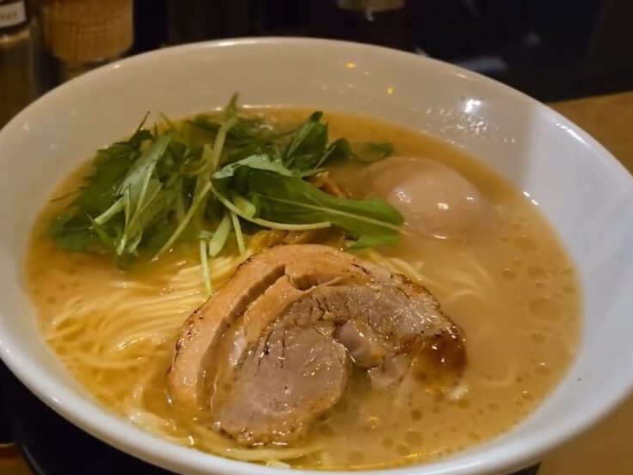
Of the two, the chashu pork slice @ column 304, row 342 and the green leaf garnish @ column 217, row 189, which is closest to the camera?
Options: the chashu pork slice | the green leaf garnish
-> the chashu pork slice
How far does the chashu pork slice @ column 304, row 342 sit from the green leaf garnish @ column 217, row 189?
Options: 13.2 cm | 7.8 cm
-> 7.8 cm
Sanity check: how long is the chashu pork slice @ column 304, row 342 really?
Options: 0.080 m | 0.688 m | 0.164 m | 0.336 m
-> 0.080 m
